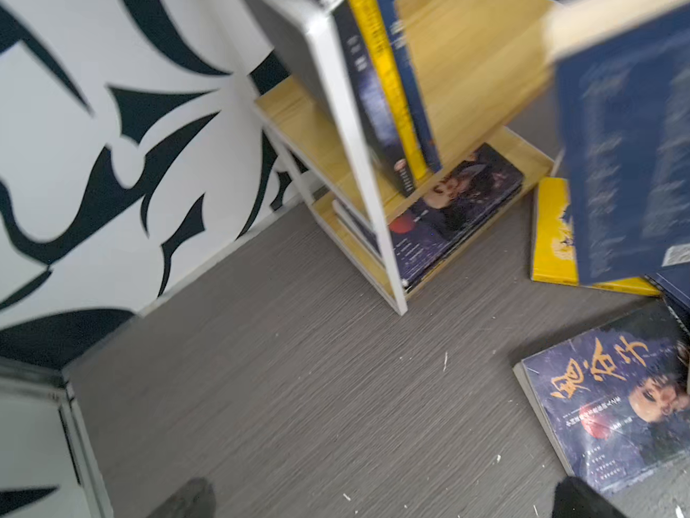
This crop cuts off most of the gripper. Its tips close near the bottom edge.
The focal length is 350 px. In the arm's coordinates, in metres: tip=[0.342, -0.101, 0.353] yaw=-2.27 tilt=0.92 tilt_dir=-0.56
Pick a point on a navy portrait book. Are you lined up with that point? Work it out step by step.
Navy portrait book: at (618, 400)
Spot straight below the gripper: (431, 483)
Gap right in the image ≈ 0.210 m
Gap up in the image ≈ 0.076 m
Image right, in the arm's axes = (cos(yaw), sin(yaw)) = (cos(-2.27), sin(-2.27)) = (-0.644, -0.765)
Image up, in the arm's axes = (-sin(yaw), cos(yaw)) = (0.765, -0.644)
Move = gap right × image right + gap up × image up = 0.210 × (-0.644, -0.765) + 0.076 × (0.765, -0.644) = (-0.077, -0.210) m
Target = tip + move = (0.342, -0.101) + (-0.077, -0.210) = (0.265, -0.311) m
Length of the move = √((-0.077)² + (-0.210)²) = 0.224 m
Lined up (within 0.02 m)? 0.224 ≥ 0.02, so no
